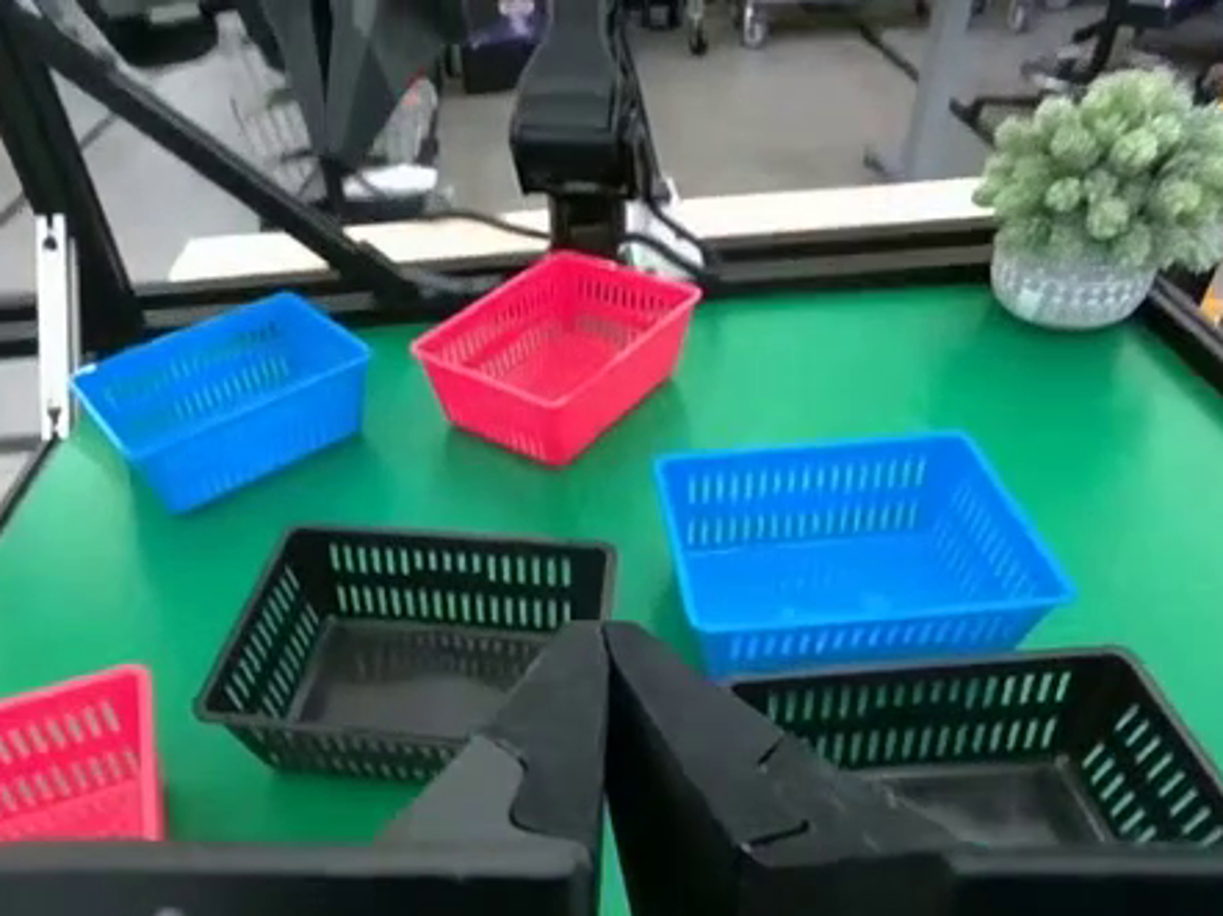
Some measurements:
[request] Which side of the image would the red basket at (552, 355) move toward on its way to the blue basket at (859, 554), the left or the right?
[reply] Right.
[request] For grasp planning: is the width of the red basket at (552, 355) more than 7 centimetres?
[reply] Yes.
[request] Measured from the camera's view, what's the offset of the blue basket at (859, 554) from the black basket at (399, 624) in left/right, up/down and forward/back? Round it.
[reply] 22 centimetres to the right, then 3 centimetres up, then 1 centimetre forward.
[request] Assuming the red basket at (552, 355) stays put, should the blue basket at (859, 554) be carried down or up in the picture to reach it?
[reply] Up.
